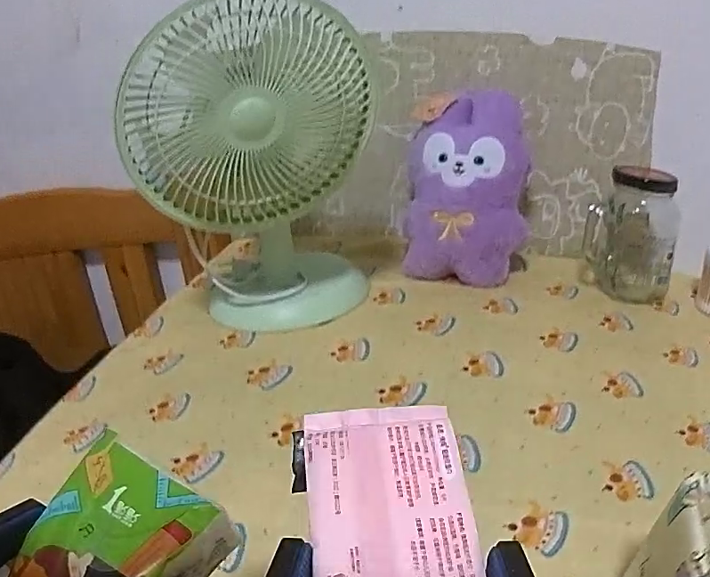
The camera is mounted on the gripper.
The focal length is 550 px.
[INFO] the point at (339,569) depth estimate: 4in
[INFO] the point at (60,262) vs the point at (530,503) farther: The point at (60,262)
[INFO] the point at (50,168) distance from viewpoint: 33in
[INFO] the point at (141,17) depth (from camera): 27in
[INFO] the point at (326,389) observed depth: 17in
[INFO] camera depth of the point at (258,500): 13in
[INFO] the point at (60,262)–the point at (530,503) distance: 34in
